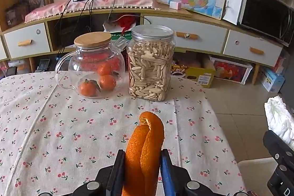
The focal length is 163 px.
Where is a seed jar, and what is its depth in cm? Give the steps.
Pixel: (149, 64)
Edge pixels: (129, 60), (171, 65)
Apparent span = sqrt((171 - 129)^2 + (65 - 60)^2) = 42 px
Physical span: about 8.4 cm
Depth = focal length * physical span / apparent span = 163 * 8.4 / 42 = 32.6 cm
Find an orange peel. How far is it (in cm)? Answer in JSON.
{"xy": [144, 167], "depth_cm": 10.2}
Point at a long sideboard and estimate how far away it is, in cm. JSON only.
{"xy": [118, 27], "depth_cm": 81.4}
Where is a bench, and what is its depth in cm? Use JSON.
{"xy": [13, 140], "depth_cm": 26.1}
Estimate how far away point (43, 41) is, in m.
0.769
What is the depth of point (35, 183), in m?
0.214
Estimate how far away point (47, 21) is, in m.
0.692
